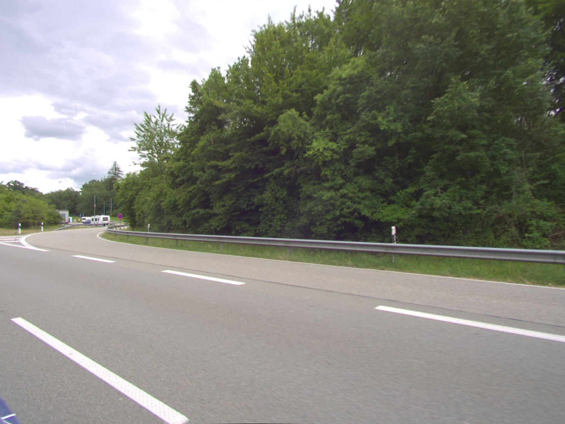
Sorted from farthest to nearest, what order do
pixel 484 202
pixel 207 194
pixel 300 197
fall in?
pixel 207 194 > pixel 300 197 > pixel 484 202

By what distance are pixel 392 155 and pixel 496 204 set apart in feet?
13.1

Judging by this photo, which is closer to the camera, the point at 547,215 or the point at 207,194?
the point at 547,215

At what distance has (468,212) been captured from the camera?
12003 mm

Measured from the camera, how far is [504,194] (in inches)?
516

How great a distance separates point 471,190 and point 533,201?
191 centimetres

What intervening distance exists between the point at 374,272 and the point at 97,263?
8592 mm

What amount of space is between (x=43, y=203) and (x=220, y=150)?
53.8 metres

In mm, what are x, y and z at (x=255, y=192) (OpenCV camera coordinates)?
(-1496, -1000, 18757)

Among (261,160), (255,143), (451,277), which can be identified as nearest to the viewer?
(451,277)

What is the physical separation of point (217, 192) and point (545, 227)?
1413 centimetres

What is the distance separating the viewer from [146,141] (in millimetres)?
32185

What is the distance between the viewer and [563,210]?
40.1 feet

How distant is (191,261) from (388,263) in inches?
249

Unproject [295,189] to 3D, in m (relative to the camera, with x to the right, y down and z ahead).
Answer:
(0.66, -1.17, 18.55)

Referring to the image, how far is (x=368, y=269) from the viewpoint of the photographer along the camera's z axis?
10.8m

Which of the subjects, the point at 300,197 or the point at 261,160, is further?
the point at 261,160

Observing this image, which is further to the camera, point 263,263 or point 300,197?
point 300,197

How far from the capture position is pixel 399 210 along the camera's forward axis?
13.4 m

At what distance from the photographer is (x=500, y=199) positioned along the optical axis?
13047mm

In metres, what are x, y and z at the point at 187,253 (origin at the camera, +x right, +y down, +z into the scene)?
(-4.26, 1.82, 15.53)

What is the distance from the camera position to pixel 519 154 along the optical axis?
12.6 meters

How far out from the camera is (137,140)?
31978 millimetres
